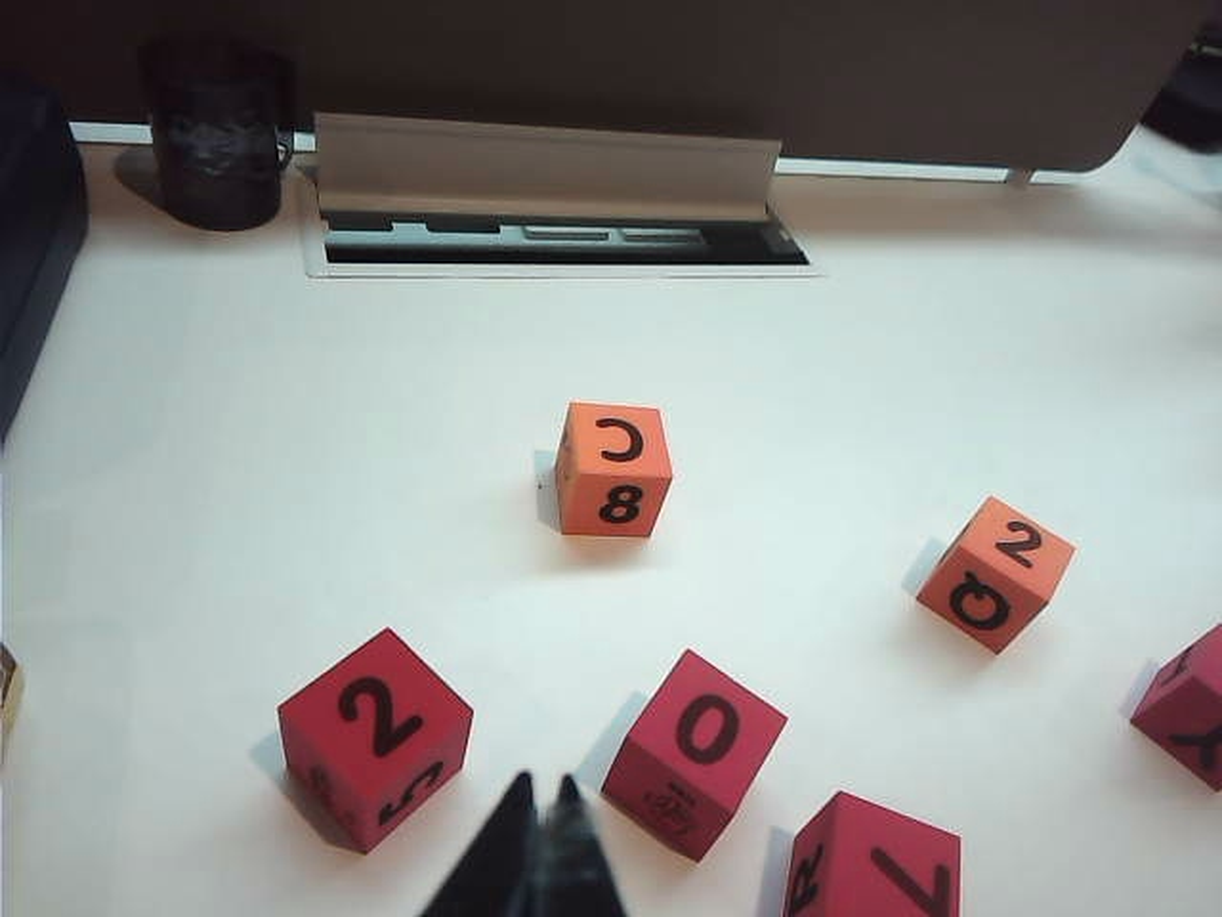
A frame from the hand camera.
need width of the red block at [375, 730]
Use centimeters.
I'd put it at 6.3 centimeters.
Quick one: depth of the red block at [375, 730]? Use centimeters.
Close to 31.9 centimeters.
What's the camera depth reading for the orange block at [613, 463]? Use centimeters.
It's about 43.8 centimeters away.
